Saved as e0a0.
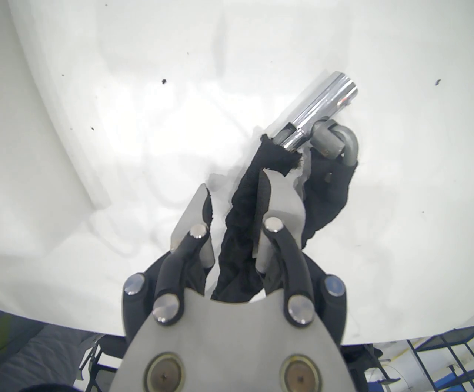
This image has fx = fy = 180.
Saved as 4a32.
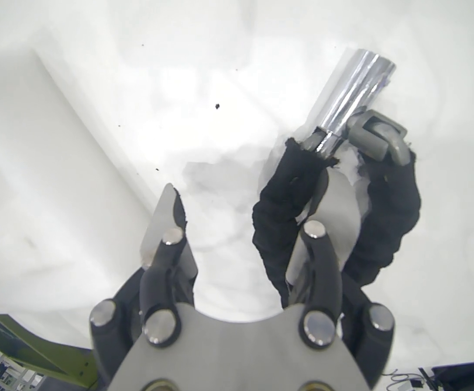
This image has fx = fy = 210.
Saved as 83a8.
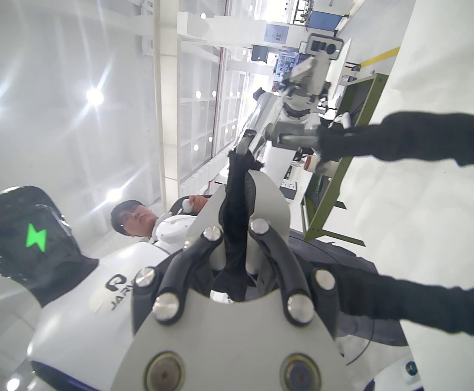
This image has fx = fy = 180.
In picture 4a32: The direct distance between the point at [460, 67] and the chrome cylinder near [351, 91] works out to 5 cm.
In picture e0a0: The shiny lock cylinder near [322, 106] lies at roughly 10 cm from the camera.
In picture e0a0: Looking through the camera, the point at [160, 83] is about 10 cm away.
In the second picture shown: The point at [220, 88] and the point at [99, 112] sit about 8 cm from each other.
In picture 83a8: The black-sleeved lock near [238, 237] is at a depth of 12 cm.
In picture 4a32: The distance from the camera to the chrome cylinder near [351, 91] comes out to 9 cm.
